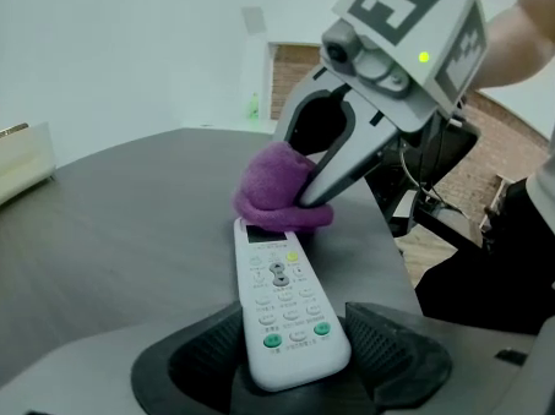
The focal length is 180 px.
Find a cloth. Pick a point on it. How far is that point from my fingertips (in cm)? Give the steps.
Where the fingertips would meet: pixel (304, 300), depth ≈ 11.0 cm
Cloth: pixel (275, 191), depth ≈ 13.3 cm
Ahead = object depth - fingertip depth = 13.3 - 11.0 = 2.3 cm
Right of the fingertips ≈ -2.0 cm
Down from the fingertips ≈ -7.1 cm
Straight-line distance = √(ahead² + right² + down²) = √(2.3² + (-2.0)² + (-7.1)²) = 7.7 cm
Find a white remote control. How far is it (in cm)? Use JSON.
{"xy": [283, 304], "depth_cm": 8.9}
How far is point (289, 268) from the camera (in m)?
0.11
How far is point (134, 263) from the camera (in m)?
0.12
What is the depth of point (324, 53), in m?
0.12
